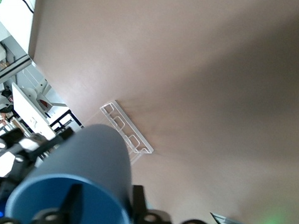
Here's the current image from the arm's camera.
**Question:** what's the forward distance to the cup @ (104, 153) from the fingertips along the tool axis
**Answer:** 0.7 centimeters

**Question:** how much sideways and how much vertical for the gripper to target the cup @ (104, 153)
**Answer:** 0.2 centimeters left, then 3.0 centimeters up

